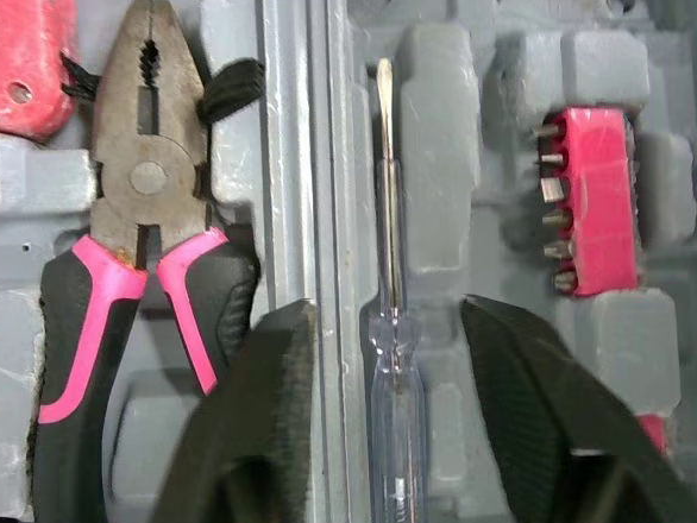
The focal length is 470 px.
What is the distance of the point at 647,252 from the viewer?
12.0 centimetres

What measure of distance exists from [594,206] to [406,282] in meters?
0.049

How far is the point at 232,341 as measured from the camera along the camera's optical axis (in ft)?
0.353

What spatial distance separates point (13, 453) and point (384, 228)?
101 mm

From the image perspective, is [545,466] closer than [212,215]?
Yes

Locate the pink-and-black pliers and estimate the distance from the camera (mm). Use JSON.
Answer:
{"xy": [148, 178], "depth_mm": 107}

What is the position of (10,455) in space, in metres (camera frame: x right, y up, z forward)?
(-0.078, -0.045, 0.105)

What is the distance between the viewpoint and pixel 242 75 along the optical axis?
9.3 centimetres

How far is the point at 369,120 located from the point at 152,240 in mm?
60

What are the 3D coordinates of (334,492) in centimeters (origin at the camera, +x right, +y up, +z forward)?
(-0.3, -5.4, 10.7)

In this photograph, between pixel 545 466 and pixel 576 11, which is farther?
pixel 576 11

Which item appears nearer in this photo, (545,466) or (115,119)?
(545,466)

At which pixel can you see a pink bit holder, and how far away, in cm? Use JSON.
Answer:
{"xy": [590, 199], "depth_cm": 11.2}

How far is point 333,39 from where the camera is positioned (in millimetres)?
110

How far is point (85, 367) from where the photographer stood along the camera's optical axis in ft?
0.338

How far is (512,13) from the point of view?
0.126 m

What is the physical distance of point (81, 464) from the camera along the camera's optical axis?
0.105m

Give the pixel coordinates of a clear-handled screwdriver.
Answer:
(389, 335)

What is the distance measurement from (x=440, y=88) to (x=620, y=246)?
5.9 cm

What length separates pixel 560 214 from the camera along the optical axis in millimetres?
115
